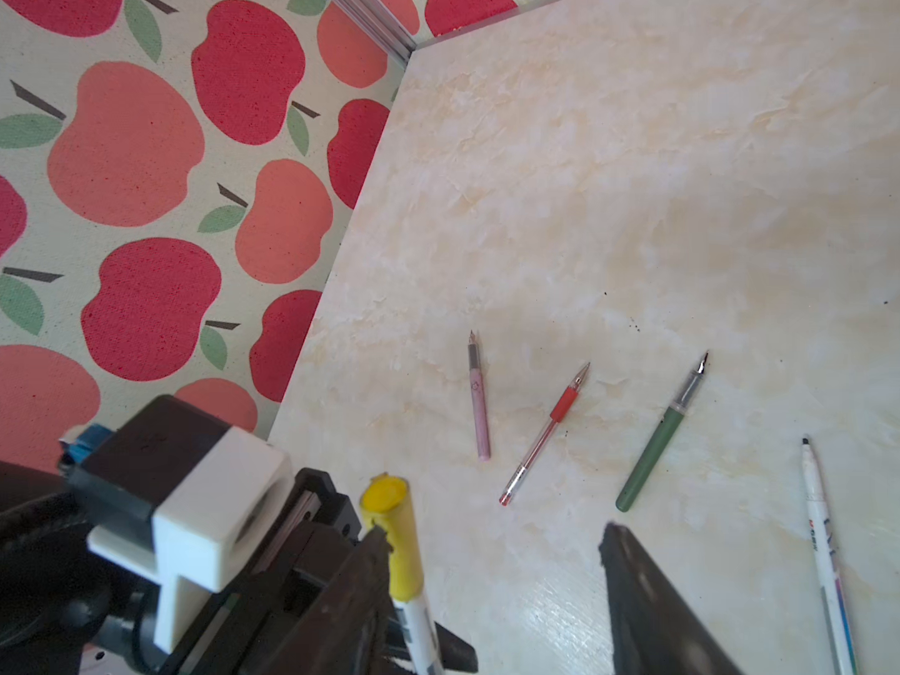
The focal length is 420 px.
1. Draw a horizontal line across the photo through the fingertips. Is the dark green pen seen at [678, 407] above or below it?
Above
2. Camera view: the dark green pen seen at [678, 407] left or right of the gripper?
right
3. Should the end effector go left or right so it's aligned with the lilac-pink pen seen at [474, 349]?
left
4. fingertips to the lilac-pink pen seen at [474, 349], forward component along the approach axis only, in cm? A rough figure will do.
31
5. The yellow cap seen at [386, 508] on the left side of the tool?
Yes
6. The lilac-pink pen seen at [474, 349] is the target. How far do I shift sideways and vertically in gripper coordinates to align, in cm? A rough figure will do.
left: 2, down: 14
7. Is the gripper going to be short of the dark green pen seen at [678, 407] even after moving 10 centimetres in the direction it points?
Yes
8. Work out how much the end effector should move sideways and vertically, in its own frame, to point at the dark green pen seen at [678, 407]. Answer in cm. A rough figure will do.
right: 13, down: 11
